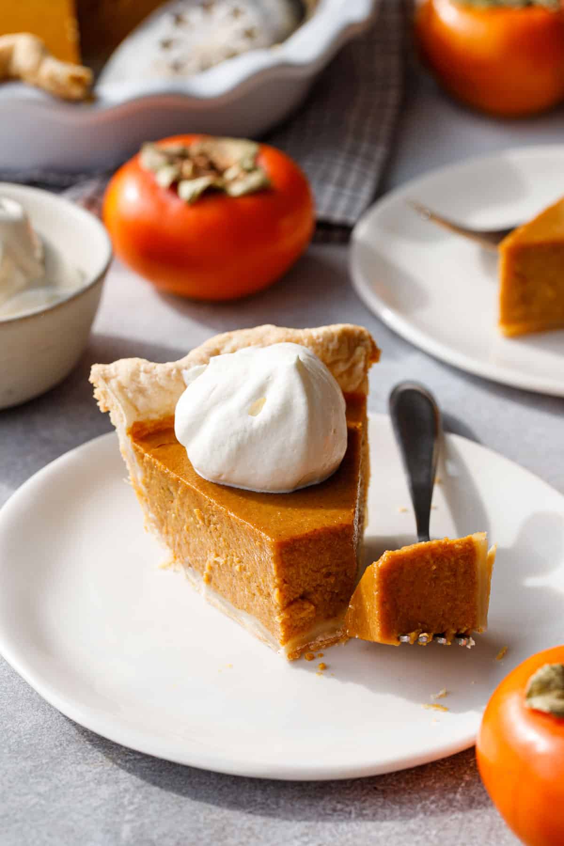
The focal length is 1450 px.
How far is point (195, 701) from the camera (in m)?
0.41
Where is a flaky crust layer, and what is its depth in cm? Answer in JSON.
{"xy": [168, 381], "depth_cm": 45.5}
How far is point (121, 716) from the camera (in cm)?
40.3
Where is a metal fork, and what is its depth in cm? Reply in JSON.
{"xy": [419, 465], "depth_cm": 48.4}
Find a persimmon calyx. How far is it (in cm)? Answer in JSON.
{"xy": [206, 167], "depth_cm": 59.7}
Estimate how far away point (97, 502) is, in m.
0.48
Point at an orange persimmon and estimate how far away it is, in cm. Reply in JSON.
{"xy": [210, 228], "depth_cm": 57.4}
